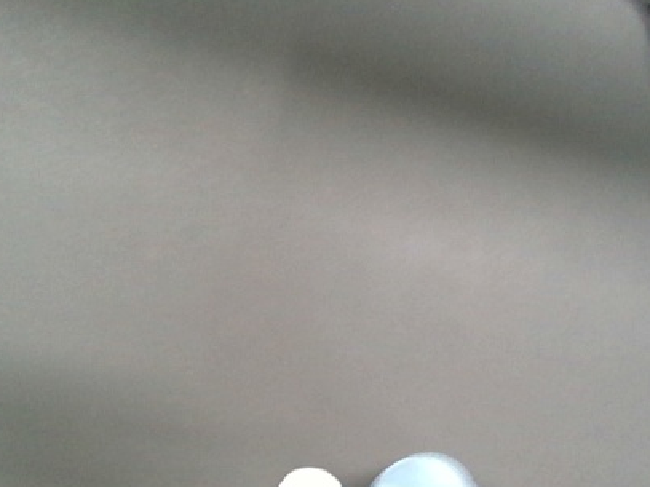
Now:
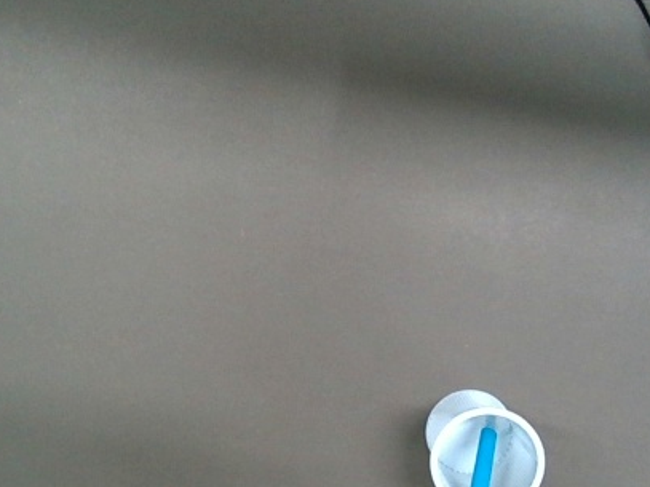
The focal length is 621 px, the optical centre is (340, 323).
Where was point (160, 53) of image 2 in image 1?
[50, 7]
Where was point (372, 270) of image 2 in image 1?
[315, 310]
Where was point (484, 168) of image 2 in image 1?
[458, 194]
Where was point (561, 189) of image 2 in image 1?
[544, 226]
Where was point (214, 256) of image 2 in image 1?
[111, 280]
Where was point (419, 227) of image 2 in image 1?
[375, 260]
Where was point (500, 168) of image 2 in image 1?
[476, 195]
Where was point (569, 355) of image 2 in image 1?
[541, 422]
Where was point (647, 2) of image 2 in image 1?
out of view
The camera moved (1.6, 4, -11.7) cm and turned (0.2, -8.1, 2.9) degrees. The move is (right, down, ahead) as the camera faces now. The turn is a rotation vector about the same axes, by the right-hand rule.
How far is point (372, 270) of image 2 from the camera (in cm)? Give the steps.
Same point in image 1: (315, 310)
Lens distortion: small
Corrected for the turn = (315, 310) rotated by (-0.2, 8.1, -2.9) degrees = (402, 311)
Parallax in y = 311 - 270 = 41 px
Pixels from centre = 311 - 323 = -12 px
Depth = (focal length * move down - pixels from centre * move ahead) / parallax = (621 * 4 - (-12) * (-11.7)) / 41 = (2484 - 140.4) / 41 = 2343.6 / 41 = 57.2 cm
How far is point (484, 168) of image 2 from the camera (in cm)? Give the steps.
Same point in image 1: (458, 194)
Lens distortion: small
Corrected for the turn = (458, 194) rotated by (-0.2, 8.1, -2.9) degrees = (545, 183)
Parallax in x = 545 - 484 = 61 px
Pixels from centre = 545 - 340 = 205 px
Depth = (focal length * move right - pixels from centre * move ahead) / parallax = (621 * 1.6 - 205 * (-11.7)) / 61 = (993.6 - (-2398.5)) / 61 = 3392.1 / 61 = 55.6 cm
